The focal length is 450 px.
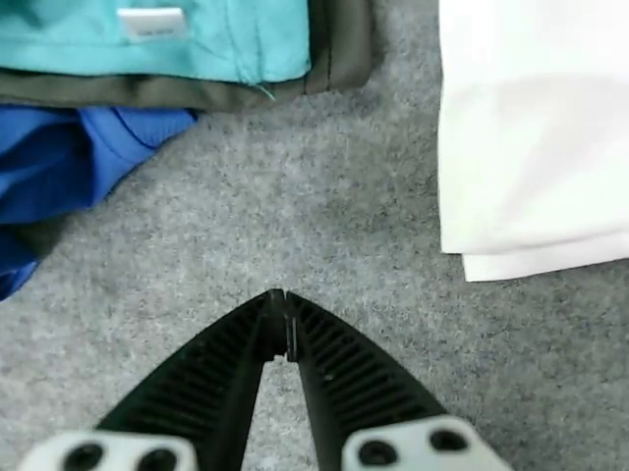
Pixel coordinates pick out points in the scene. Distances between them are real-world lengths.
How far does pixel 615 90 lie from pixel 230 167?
4.69 inches

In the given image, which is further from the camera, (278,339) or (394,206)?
(394,206)

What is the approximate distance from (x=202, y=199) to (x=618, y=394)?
163mm

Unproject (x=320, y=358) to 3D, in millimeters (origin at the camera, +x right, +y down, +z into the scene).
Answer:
(4, 29, 100)

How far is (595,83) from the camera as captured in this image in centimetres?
13.2

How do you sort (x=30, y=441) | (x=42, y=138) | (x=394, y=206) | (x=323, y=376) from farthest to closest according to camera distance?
(x=30, y=441) → (x=394, y=206) → (x=42, y=138) → (x=323, y=376)

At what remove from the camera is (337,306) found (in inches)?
6.23

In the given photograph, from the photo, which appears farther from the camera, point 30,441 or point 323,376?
point 30,441

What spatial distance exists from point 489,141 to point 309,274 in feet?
0.239

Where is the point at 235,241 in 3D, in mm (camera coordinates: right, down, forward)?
(-24, 4, 154)

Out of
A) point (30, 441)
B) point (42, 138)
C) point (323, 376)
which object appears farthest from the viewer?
point (30, 441)

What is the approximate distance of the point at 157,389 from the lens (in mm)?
89

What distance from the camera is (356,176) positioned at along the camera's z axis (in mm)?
146

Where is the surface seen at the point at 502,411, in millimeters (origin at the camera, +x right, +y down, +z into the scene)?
(73, 67, 164)

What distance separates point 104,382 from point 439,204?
141 millimetres

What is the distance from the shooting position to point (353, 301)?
6.19 inches

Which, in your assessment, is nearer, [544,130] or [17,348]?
[544,130]

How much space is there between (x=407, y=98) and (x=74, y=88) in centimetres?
9.4

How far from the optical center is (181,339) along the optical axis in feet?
0.543

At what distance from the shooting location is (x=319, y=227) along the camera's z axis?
15.1cm

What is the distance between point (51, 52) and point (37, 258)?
0.079 m

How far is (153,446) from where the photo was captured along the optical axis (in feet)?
0.235

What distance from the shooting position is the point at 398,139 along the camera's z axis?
14.2 cm
